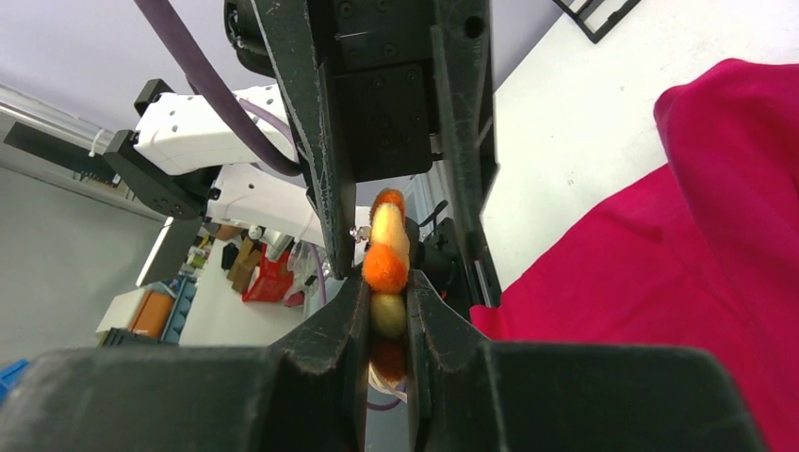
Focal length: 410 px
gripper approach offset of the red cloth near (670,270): 10.6 cm
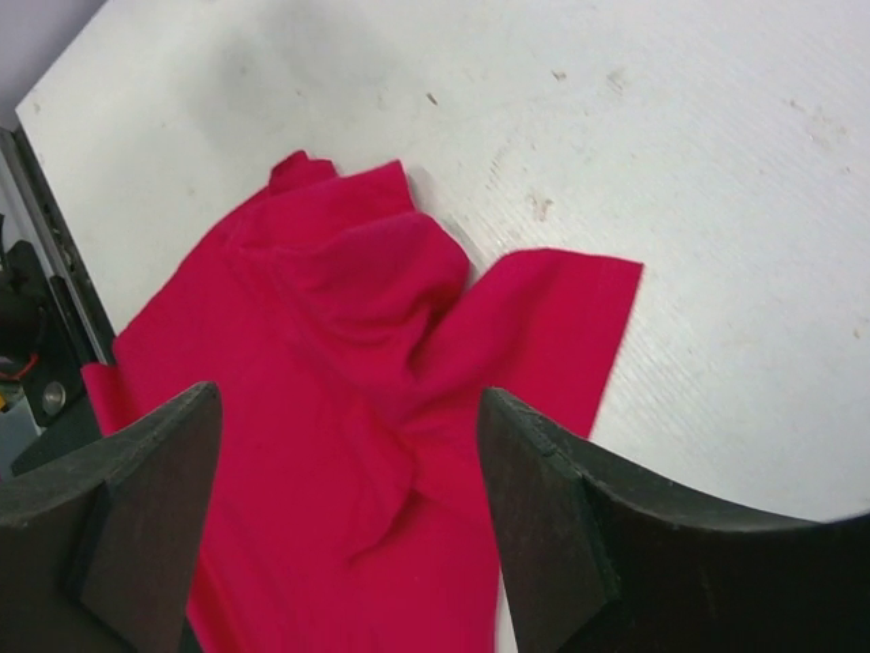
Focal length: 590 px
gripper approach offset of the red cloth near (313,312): 14.4 cm
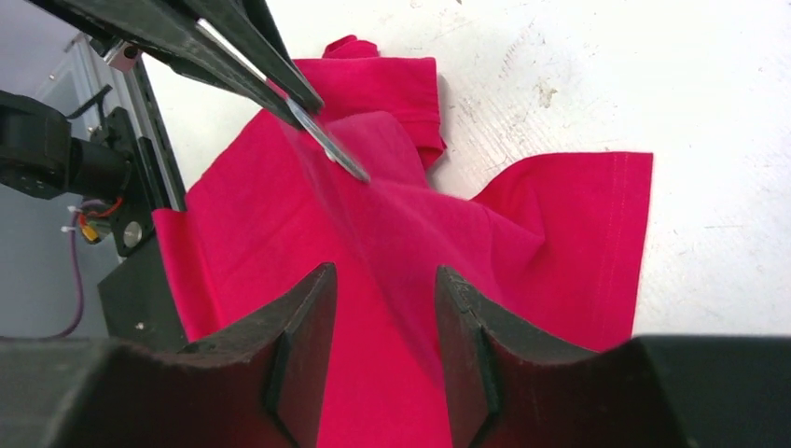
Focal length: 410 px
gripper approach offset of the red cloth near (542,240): 9.1 cm
